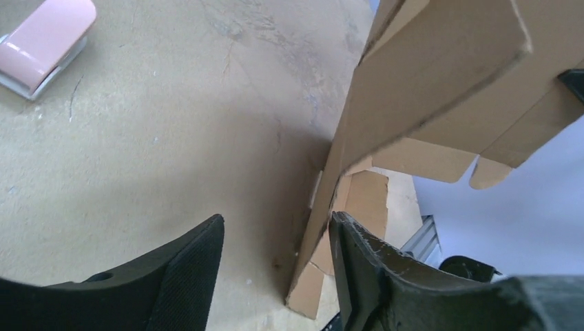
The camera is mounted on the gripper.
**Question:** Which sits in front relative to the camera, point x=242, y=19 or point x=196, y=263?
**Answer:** Point x=196, y=263.

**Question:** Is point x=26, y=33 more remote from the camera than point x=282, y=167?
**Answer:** No.

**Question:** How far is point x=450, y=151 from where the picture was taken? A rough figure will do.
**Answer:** Approximately 42 centimeters.

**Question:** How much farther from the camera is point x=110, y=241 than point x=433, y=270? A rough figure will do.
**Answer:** Approximately 12 centimeters.

